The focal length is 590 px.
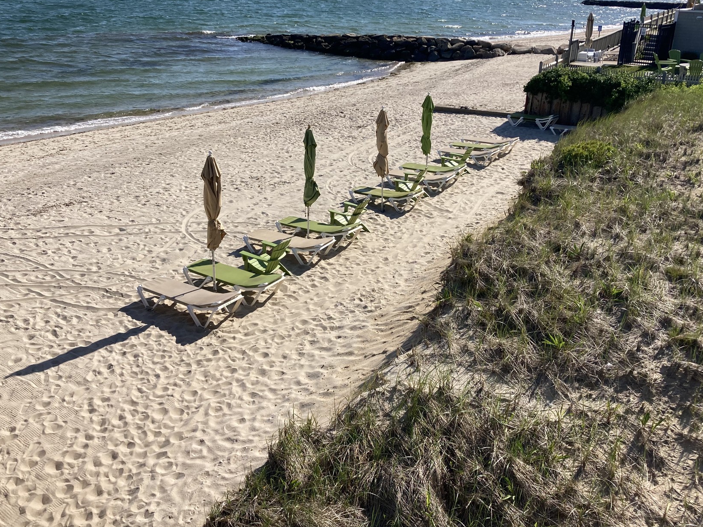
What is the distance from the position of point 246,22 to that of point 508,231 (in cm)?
5144

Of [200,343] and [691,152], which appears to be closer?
[200,343]

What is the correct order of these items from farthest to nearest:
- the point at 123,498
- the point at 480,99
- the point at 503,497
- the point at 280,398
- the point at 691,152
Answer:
the point at 480,99 > the point at 691,152 > the point at 280,398 > the point at 123,498 > the point at 503,497

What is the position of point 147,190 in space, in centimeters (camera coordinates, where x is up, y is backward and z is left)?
(154, -1236, 428)

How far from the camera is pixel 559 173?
10.1 meters

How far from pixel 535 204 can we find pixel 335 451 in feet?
18.9

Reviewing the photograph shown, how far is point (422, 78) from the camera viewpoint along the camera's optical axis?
29045mm

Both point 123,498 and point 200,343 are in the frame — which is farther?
point 200,343

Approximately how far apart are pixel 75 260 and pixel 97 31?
37.8 metres

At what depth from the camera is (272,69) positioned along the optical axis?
105 ft

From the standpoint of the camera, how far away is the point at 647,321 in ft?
18.9

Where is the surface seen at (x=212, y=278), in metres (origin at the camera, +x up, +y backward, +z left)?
(-0.21, -8.29, 1.95)

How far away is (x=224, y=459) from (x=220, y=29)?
156 feet

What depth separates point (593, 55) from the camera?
20.8 meters

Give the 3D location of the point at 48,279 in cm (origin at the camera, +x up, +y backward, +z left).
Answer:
(-23, -862, 440)

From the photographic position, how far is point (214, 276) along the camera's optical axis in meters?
8.05

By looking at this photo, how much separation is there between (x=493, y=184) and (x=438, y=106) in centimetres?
865

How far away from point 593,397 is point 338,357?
2826 millimetres

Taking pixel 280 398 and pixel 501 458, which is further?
pixel 280 398

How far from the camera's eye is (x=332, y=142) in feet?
52.5

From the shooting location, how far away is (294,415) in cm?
590

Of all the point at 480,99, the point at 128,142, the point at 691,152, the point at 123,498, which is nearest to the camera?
the point at 123,498

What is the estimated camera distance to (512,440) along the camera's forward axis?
4704 mm
